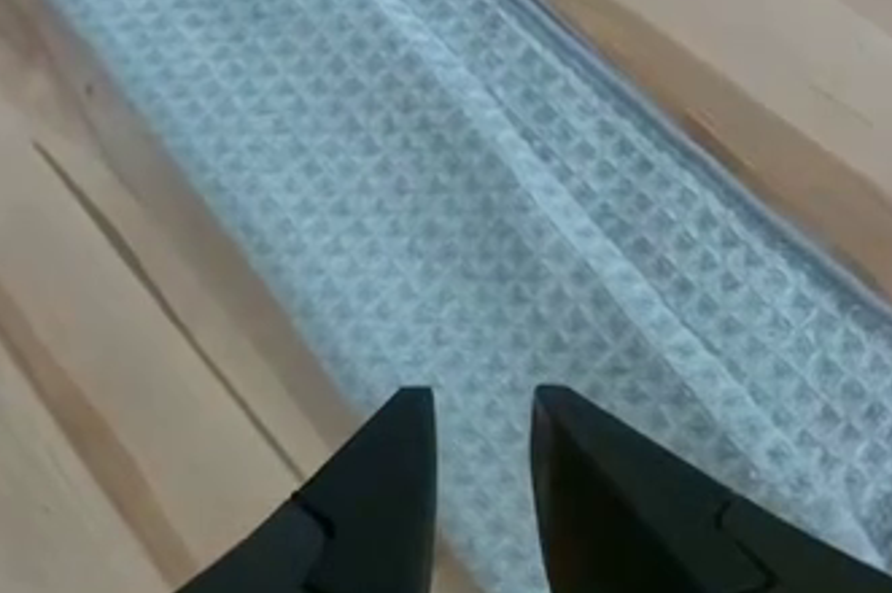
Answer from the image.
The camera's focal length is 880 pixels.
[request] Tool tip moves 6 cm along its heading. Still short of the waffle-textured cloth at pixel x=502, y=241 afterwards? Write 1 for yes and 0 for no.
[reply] 1
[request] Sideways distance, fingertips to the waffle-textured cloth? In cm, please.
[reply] right 1.1 cm
